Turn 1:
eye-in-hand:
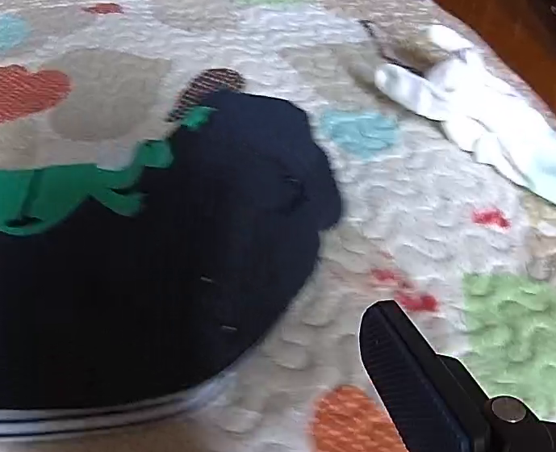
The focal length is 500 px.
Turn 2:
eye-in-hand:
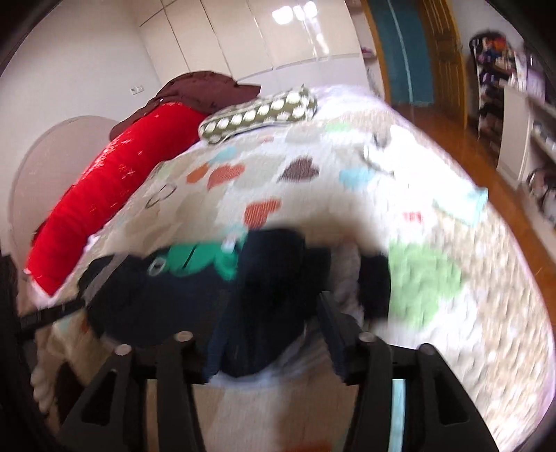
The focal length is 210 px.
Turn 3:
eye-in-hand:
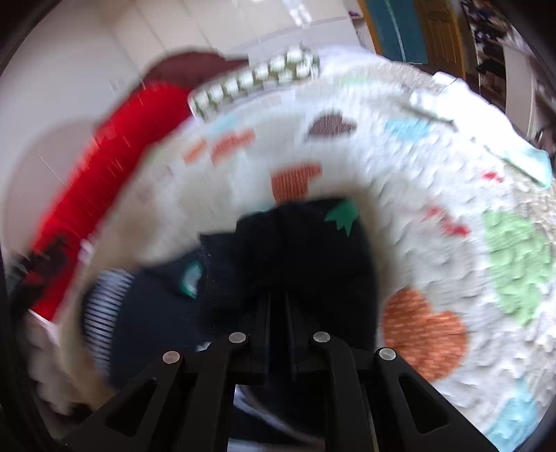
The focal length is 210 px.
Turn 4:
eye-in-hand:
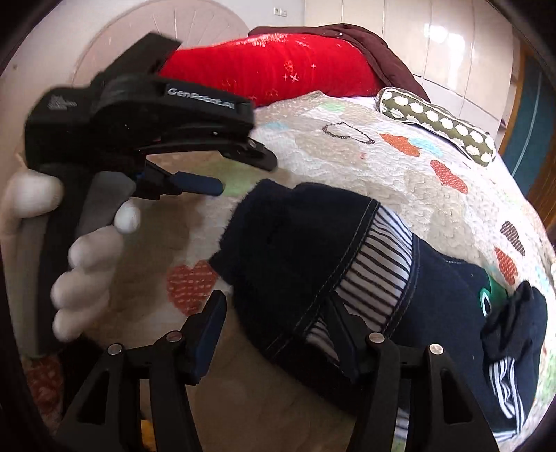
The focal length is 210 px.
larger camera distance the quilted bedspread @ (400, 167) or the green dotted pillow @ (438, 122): The green dotted pillow.
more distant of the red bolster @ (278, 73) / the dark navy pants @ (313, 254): The red bolster.
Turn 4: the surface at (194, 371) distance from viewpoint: 0.061 m.
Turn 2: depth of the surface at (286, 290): 0.163 m.
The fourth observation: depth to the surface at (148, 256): 0.156 m.
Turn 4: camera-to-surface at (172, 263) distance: 0.154 m.
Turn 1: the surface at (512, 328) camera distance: 0.232 m.
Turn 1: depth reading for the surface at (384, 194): 0.287 m.
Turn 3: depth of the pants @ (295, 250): 0.117 m.
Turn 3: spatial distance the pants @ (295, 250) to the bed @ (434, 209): 0.110 m.
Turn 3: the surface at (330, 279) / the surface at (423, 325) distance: 0.064 m.
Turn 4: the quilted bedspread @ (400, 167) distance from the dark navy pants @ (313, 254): 0.257 m.
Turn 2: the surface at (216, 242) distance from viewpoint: 0.261 m.
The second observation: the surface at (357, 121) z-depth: 0.451 m.
